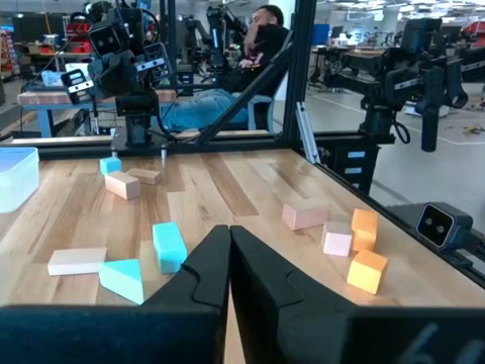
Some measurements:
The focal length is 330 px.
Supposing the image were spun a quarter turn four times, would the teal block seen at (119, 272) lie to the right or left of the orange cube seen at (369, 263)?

left

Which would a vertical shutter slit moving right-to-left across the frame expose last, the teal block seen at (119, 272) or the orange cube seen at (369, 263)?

the teal block

